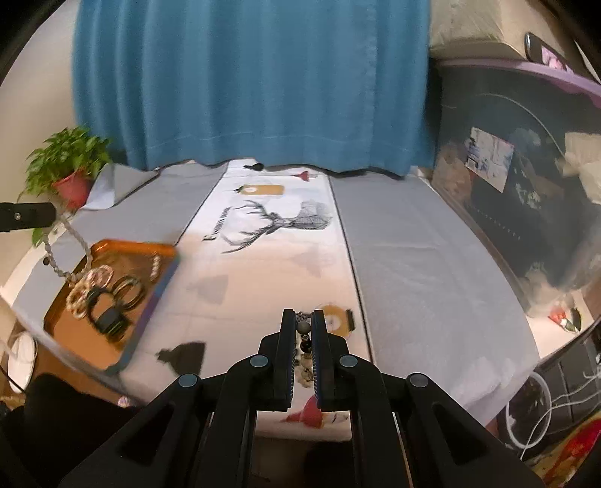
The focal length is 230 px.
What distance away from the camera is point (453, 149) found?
49.9 cm

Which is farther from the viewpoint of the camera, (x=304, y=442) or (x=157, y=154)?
(x=157, y=154)

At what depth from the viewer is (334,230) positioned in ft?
1.45

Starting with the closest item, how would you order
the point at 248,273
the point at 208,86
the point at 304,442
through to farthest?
the point at 304,442 < the point at 248,273 < the point at 208,86

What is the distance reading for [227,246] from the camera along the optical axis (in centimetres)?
39.3

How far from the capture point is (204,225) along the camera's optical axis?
44.2 cm

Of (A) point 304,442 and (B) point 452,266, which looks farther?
(B) point 452,266

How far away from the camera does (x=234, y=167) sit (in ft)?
2.27

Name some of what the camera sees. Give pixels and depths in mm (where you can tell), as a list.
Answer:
- potted plant (71,168)
- dark-and-pale beaded bracelet (304,340)
- tray (71,338)
- blue curtain (244,82): 535 mm
- dark cabinet (526,206)

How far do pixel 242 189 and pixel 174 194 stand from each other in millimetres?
198

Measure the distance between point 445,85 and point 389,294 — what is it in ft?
2.10

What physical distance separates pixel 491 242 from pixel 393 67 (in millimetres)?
524

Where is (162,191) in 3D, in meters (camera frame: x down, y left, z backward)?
(-0.183, 0.408, -0.573)

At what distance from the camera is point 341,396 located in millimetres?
66

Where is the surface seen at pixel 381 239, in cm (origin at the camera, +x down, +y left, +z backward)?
(-2.8, -15.3, -42.5)

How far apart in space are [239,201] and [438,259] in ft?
1.46

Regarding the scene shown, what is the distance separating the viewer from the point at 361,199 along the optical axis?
54.7 centimetres

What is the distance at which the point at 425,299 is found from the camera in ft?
1.02
